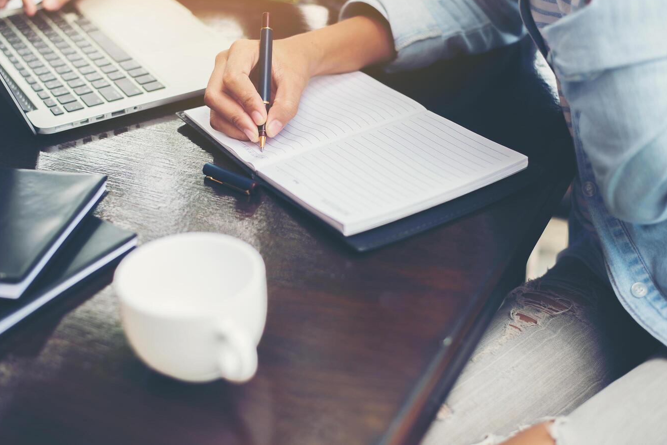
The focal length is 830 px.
Camera-to-black notebook cover @ (408, 221) range?
a: 298 mm
b: 437 mm
c: 203 mm
d: 641 mm
d: 641 mm

distance from camera to the surface at (29, 67)?
a: 1449 mm
b: 831 mm
b: 831 mm

Tell me which of the black pen @ (265, 73) and the surface at (389, 209) is more distant from the lens.
a: the surface at (389, 209)
b: the black pen @ (265, 73)
b: the black pen @ (265, 73)

Let me know the depth of the white coffee cup.
a: 1335 mm
b: 839 mm
c: 2125 mm
d: 527 mm
d: 527 mm

What's the length of the vector from the black notebook cover @ (408, 221) to the laptop keyboard @ (68, 61)?
a: 176 mm
b: 407 mm
c: 620 mm
d: 268 mm
b: 407 mm

